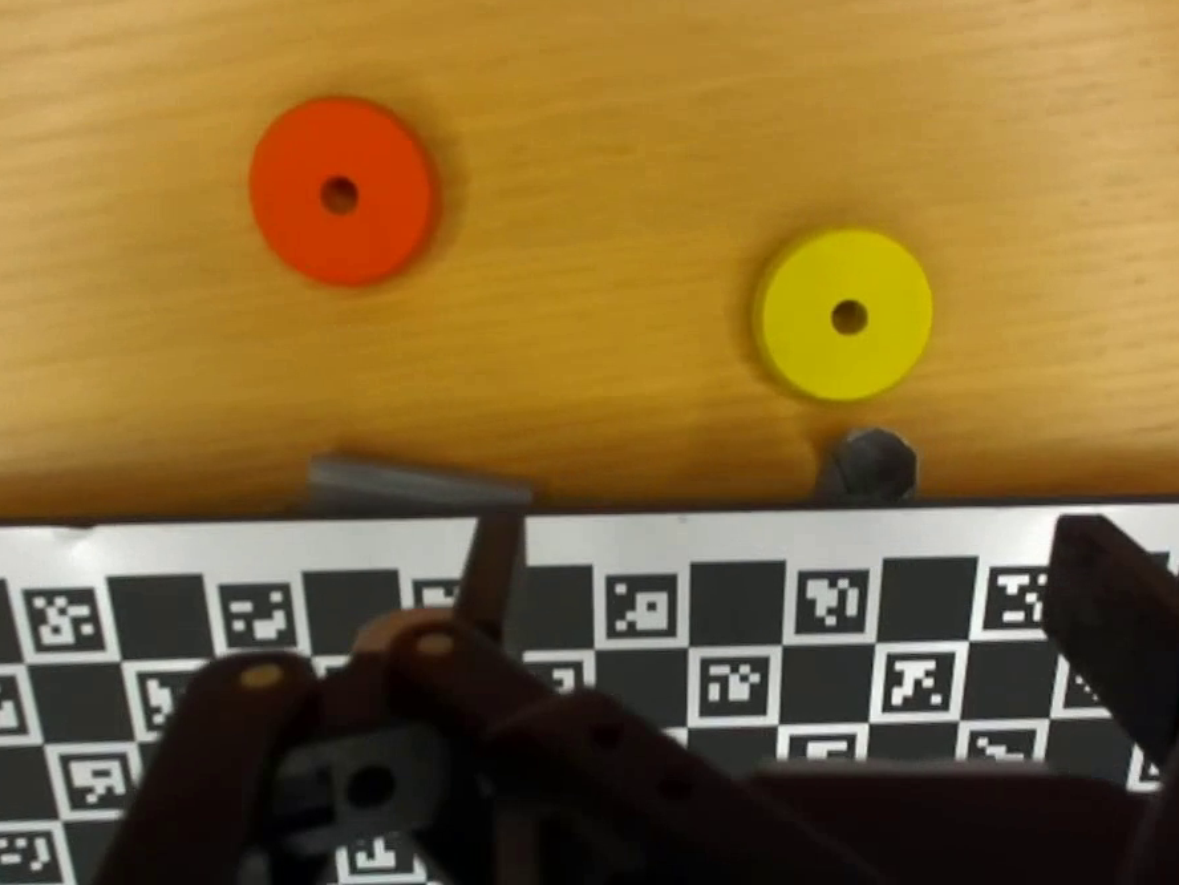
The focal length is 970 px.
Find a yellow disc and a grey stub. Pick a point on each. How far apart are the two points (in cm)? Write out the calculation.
Yellow disc: at (842, 295), depth ≈ 20.1 cm
Grey stub: at (871, 461), depth ≈ 21.1 cm
Difference in the image plane ≈ 3.6 cm
Depth difference = 21.1 - 20.1 = 1.0 cm
Total distance = √(difference in the image plane² + depth difference²) = √(3.6² + 1.0²) = 3.7 cm
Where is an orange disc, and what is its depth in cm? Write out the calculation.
Pixel: (340, 169)
Edge pixels: (300, 105), (386, 277)
Apparent size = √((386 - 300)² + (277 - 105)²) = 192 px
Real size ≈ 3.6 cm
Depth = focal length × real size / apparent size = 970 × 3.6 / 192 = 18.2 cm
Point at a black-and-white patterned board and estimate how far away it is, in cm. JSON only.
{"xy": [811, 634], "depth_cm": 20.8}
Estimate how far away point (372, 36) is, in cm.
19.4
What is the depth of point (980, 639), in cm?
21.0
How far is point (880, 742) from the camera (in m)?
0.218
